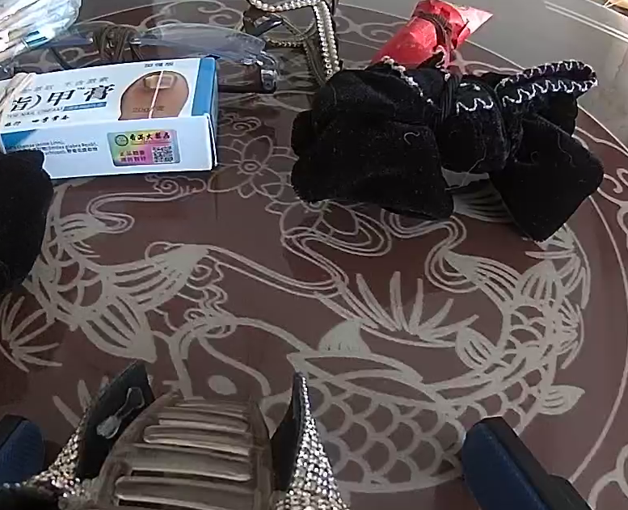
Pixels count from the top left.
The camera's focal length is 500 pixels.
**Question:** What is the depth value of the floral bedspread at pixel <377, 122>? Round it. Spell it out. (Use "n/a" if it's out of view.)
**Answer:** n/a

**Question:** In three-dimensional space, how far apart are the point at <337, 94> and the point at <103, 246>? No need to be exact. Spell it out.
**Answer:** eighty-one millimetres

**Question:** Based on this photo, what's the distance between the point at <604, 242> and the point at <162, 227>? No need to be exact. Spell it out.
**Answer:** one hundred fifty-seven millimetres

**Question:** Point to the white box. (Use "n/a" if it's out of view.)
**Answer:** <97, 120>

